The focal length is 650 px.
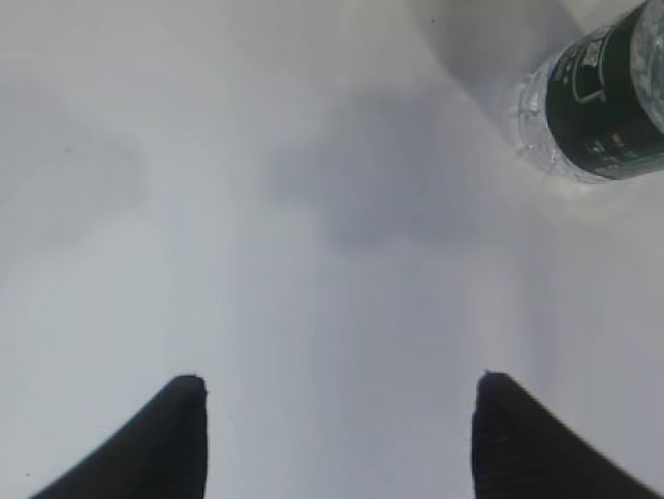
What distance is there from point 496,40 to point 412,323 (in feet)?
0.400

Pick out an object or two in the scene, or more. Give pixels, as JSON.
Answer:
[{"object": "water bottle", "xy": [647, 81]}]

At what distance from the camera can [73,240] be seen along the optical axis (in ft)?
0.785

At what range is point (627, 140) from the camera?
21.3 cm

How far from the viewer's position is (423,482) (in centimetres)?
26.4

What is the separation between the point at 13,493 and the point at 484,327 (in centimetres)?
18.9

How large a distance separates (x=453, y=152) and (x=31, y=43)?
16.5 cm

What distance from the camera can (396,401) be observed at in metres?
0.262

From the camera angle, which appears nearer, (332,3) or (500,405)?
(500,405)

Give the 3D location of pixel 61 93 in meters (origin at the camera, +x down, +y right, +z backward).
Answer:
(-0.057, -0.099, -0.239)

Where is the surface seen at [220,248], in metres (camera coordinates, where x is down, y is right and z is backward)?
(-0.001, -0.043, -0.249)

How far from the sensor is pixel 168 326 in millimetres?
245

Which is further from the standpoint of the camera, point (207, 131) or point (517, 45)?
point (517, 45)

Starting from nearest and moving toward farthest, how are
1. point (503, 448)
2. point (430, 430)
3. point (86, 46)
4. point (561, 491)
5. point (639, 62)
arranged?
point (561, 491)
point (503, 448)
point (639, 62)
point (86, 46)
point (430, 430)

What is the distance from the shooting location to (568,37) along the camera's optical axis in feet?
0.908

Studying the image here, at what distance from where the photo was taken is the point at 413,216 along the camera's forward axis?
264 millimetres

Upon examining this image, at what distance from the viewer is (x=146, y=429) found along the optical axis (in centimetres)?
9.5

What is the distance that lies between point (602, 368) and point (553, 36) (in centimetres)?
14.2
